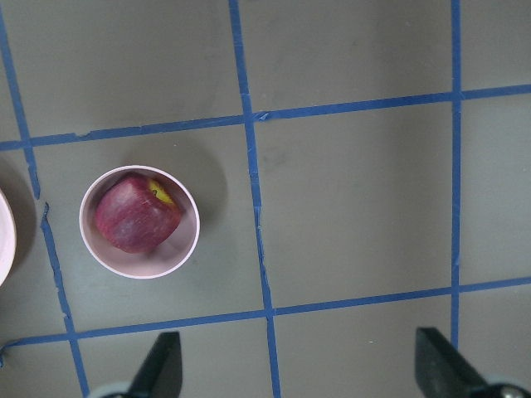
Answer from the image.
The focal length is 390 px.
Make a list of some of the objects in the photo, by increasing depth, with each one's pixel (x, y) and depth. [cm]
1. red apple: [136, 215]; 36.6 cm
2. pink bowl: [168, 257]; 41.3 cm
3. pink bowl: [7, 227]; 41.8 cm

